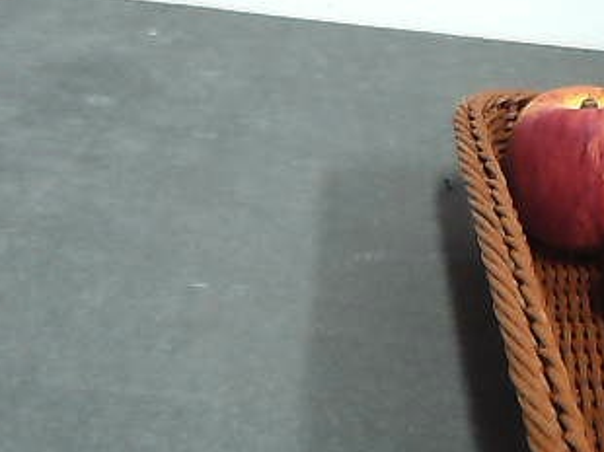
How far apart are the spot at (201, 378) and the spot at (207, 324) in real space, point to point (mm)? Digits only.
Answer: 34
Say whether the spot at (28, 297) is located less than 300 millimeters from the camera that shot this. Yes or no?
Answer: no
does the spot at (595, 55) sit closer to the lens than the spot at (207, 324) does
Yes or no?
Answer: no
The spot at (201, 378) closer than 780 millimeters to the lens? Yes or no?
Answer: yes
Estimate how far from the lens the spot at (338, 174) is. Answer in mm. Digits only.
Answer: 484
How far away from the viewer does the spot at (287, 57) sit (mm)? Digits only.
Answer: 648
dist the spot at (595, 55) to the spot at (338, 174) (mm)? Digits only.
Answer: 326
